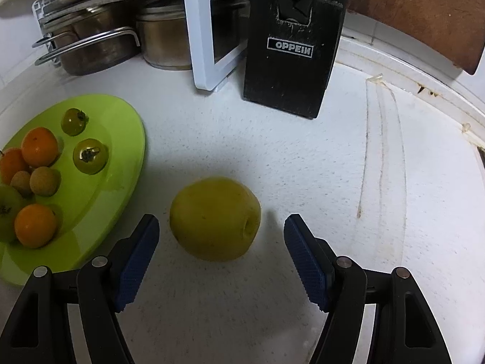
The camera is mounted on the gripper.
Input: If you convert top-origin pixel y to y-up coordinates using y' = height - y, which has the smaller y', the black knife block at (291, 11) or the big yellow-green fruit at (215, 215)?
Output: The big yellow-green fruit.
Input: In image coordinates where x increases rightward, what sign, negative or positive, does the horizontal displacement from the orange at (41, 233) to the big yellow-green fruit at (215, 215) have?
Output: Positive.
Input: With x counting up from the image's left edge, would assigning the orange at (41, 233)'s x to the big yellow-green fruit at (215, 215) by mistake give an x that is too small or too large?
Output: Too small.
